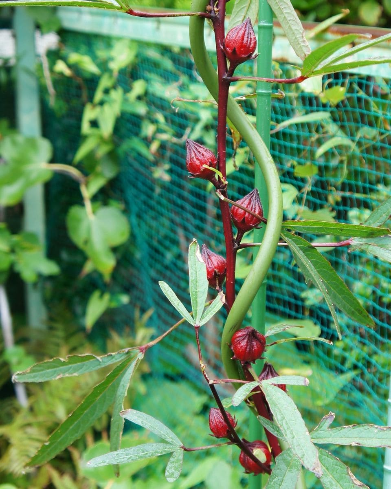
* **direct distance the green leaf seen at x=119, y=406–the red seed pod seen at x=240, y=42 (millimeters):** 313
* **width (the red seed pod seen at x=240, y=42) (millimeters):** 23
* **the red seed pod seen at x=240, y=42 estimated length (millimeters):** 35
